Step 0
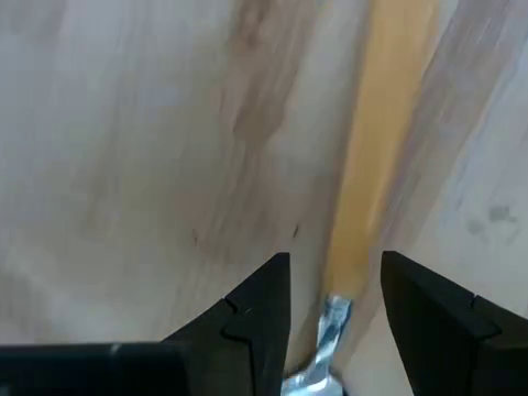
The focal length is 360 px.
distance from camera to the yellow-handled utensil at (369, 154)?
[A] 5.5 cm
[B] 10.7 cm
B

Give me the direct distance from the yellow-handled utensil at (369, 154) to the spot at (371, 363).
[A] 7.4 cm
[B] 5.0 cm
A

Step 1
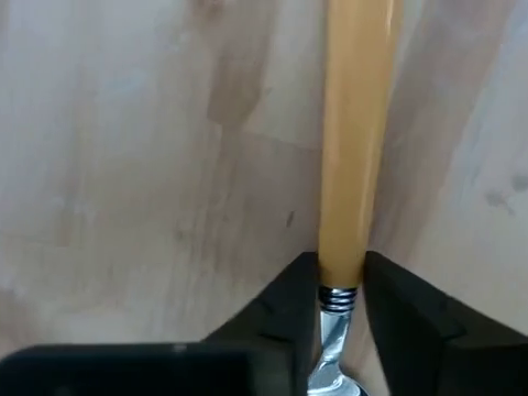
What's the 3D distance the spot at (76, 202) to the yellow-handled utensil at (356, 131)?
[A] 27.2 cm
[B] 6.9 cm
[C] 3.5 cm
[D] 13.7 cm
B

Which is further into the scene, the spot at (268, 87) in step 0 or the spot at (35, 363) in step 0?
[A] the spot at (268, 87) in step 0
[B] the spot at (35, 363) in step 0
A

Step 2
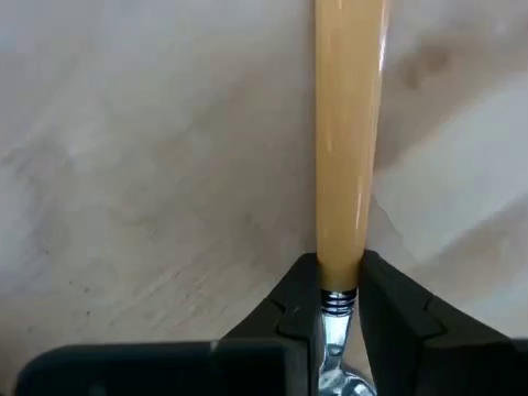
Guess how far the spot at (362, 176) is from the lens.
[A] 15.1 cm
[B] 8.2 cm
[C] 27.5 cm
B

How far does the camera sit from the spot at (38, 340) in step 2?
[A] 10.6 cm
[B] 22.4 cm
A

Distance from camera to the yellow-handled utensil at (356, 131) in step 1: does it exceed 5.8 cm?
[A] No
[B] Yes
B

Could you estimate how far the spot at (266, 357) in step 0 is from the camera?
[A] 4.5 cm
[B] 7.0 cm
B

